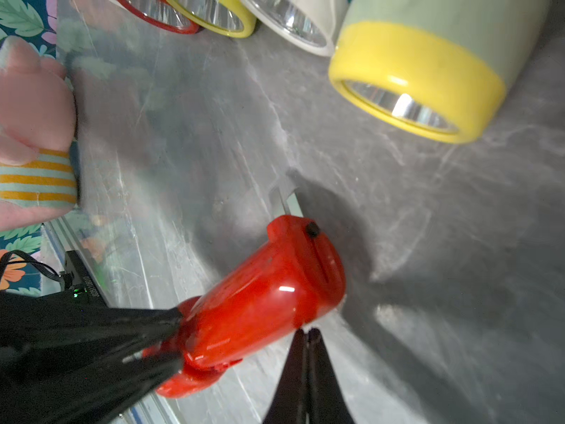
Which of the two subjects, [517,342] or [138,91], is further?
[138,91]

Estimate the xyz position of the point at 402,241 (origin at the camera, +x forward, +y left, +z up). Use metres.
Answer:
(0.090, -0.047, -0.011)

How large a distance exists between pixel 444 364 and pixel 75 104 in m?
0.460

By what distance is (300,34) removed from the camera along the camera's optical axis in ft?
0.345

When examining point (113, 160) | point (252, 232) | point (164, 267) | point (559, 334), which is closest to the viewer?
point (559, 334)

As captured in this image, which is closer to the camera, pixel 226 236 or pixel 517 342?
pixel 517 342

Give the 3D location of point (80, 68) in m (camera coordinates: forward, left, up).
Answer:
(0.316, 0.251, 0.168)

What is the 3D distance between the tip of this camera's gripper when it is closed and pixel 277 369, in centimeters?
5.6

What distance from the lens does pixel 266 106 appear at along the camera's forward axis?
5.06 inches

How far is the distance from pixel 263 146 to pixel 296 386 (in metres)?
0.104

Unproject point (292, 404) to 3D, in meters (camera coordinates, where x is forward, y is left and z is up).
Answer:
(0.061, -0.003, -0.045)

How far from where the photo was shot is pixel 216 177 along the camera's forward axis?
0.160 meters

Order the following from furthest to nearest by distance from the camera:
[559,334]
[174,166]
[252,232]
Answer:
[174,166], [252,232], [559,334]

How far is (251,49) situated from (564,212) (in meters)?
0.148

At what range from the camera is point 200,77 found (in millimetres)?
164

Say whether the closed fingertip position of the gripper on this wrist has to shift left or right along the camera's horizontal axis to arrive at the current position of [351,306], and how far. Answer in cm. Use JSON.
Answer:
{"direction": "right", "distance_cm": 2.3}

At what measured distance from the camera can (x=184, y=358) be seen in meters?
0.123

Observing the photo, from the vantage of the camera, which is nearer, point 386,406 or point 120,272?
point 386,406

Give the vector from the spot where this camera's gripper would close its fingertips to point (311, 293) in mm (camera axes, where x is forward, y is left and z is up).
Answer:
(-13, -2, 22)

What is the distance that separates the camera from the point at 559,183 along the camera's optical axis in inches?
2.43

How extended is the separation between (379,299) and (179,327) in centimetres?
10.1

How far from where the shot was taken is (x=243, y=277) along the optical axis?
0.102 metres

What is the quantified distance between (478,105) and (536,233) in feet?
0.148

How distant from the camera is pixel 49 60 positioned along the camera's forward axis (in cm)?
33.1

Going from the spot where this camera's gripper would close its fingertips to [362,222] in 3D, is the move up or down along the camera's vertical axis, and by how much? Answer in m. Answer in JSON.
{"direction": "up", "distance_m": 0.045}

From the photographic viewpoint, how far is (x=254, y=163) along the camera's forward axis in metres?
0.138
